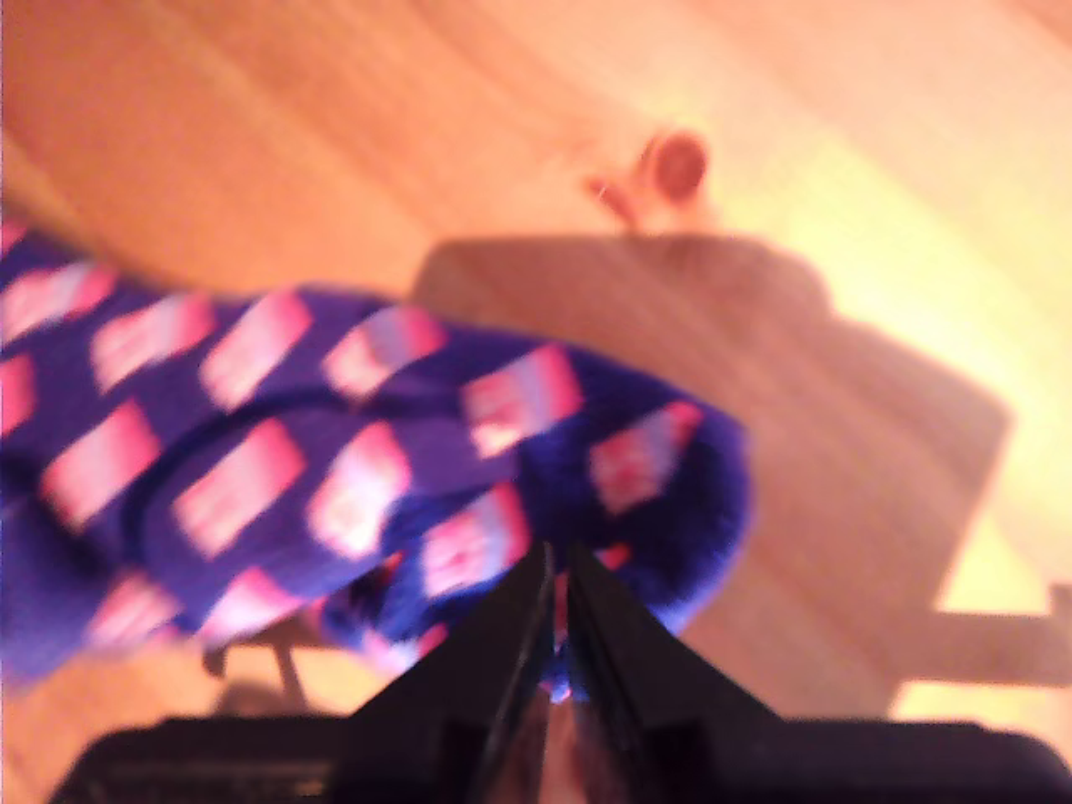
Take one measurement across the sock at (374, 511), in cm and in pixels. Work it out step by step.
Physical size ≈ 7.1 cm
Edge pixels: (374, 297), (374, 659)
Size in the image = 659 - 297 = 362 px
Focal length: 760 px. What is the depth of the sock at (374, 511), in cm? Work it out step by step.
Distance from the camera = focal length * physical size / size in the image = 760 * 7.1 / 362 = 14.9 cm
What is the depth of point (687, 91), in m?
0.178
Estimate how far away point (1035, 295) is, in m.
0.162
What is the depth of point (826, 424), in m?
0.164
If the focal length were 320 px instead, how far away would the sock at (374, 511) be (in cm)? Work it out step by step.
Distance from the camera = focal length * physical size / size in the image = 320 * 7.1 / 362 = 6.3 cm
